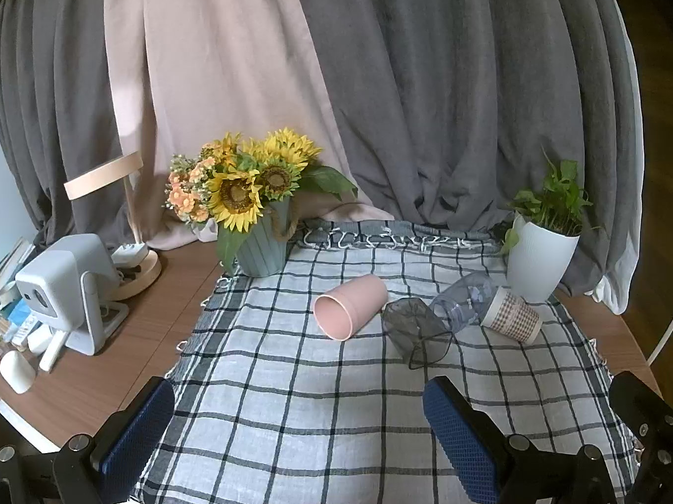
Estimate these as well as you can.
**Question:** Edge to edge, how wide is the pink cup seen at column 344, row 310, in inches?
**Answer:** Approximately 2.6 in.

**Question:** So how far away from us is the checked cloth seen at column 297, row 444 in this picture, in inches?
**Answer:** The checked cloth seen at column 297, row 444 sits about 12.6 in away.

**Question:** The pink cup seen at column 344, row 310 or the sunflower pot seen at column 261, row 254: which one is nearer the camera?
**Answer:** It's the pink cup.

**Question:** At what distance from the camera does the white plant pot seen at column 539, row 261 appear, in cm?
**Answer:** Close to 40.9 cm.

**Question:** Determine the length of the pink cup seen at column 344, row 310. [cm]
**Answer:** It comes to about 12.0 cm.

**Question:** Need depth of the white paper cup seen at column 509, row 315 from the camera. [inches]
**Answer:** Approximately 14.8 in.

